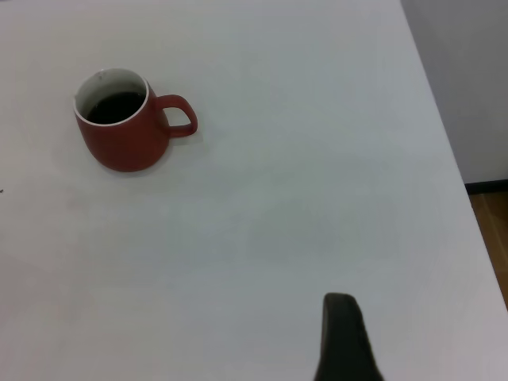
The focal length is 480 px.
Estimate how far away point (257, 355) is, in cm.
45.4
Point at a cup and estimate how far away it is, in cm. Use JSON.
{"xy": [123, 138], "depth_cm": 50.2}
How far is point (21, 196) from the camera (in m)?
0.544
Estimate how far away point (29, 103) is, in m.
0.610
